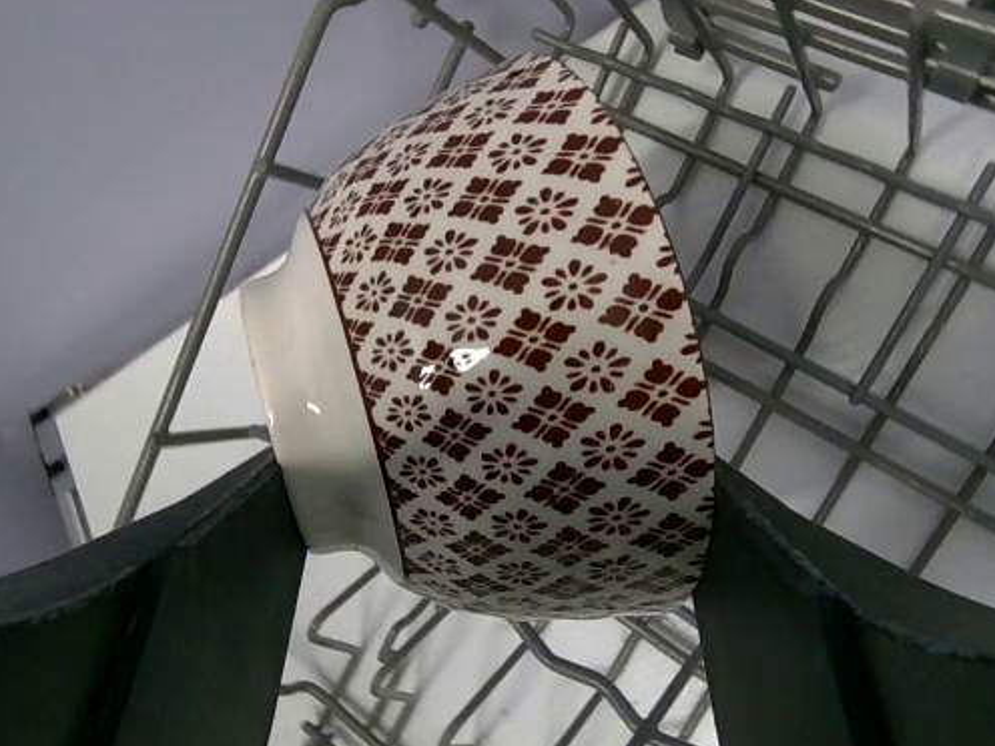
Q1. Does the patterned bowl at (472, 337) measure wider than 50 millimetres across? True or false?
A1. True

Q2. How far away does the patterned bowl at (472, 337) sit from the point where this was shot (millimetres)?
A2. ~105 millimetres

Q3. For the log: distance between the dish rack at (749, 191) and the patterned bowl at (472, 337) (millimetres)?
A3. ~165 millimetres

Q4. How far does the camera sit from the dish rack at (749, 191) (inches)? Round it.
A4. ~10 inches

